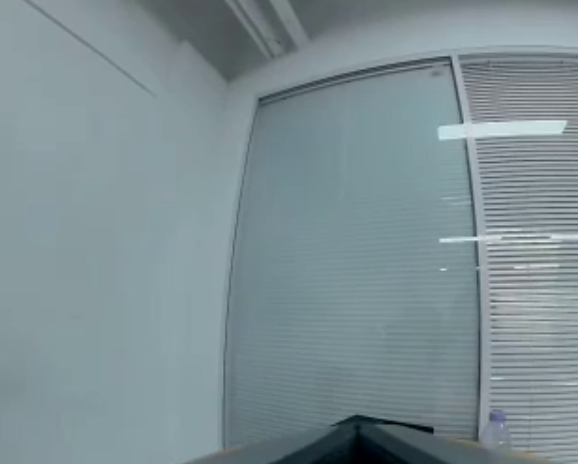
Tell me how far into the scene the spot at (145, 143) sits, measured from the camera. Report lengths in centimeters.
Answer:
About 134.6 centimeters.
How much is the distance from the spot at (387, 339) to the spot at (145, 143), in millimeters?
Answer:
My estimate is 1386 millimeters.
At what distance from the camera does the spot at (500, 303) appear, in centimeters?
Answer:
The camera is 76.5 centimeters from the spot at (500, 303).
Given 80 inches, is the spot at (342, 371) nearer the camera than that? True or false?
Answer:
True
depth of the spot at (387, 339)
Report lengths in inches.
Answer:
Somewhere near 36.0 inches.
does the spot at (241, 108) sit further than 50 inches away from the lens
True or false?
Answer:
True
